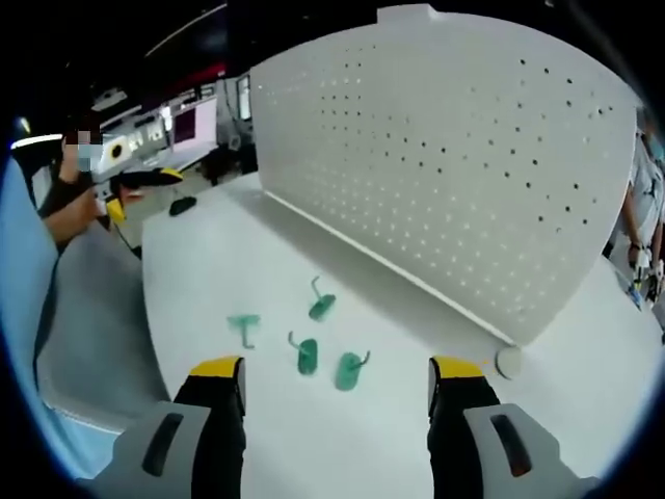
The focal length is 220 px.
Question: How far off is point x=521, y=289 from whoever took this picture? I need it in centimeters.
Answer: 19.5

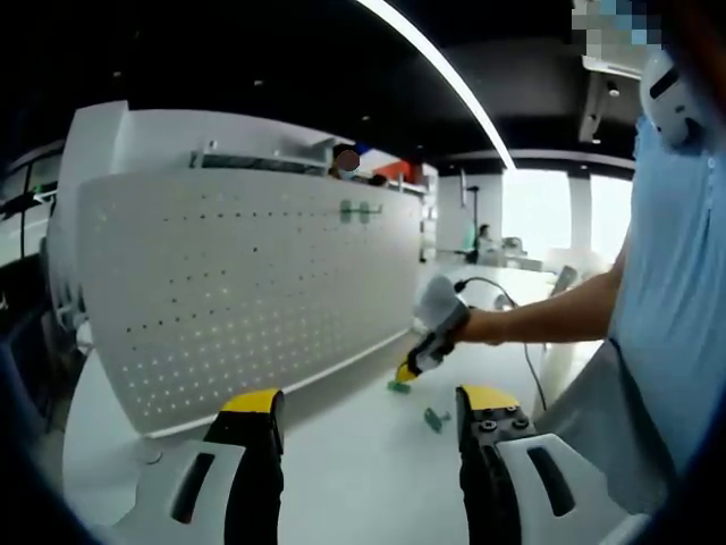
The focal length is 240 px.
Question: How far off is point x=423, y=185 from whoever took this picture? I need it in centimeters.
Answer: 458.6

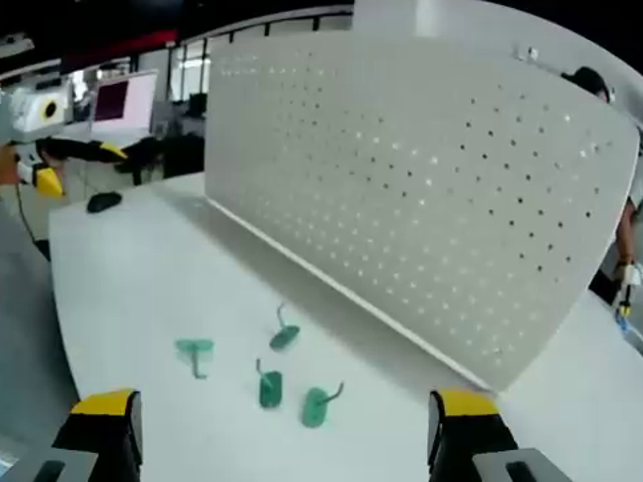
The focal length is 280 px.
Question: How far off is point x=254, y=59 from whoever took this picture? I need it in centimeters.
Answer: 41.0

